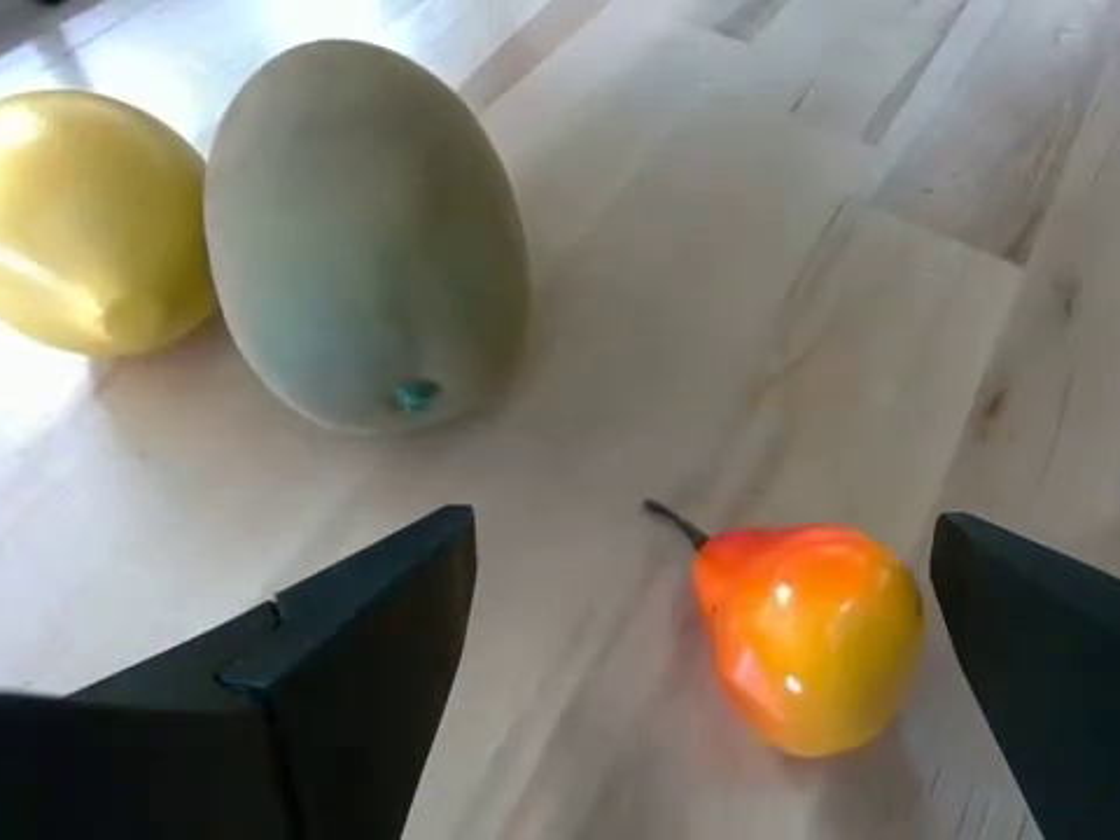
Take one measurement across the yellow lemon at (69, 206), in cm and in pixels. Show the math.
Actual size ≈ 4.3 cm
Edges: (58, 92), (83, 350)
Size in the image = sqrt((83 - 58)^2 + (350 - 92)^2) = 259 px
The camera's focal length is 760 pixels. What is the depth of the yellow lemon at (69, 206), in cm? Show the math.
Depth = focal length * actual size / size in the image = 760 * 4.3 / 259 = 12.6 cm
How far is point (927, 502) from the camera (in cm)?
13.7
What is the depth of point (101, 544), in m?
0.124
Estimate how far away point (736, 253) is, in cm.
16.7
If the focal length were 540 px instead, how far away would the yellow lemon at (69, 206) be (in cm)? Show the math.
Depth = focal length * actual size / size in the image = 540 * 4.3 / 259 = 9.0 cm
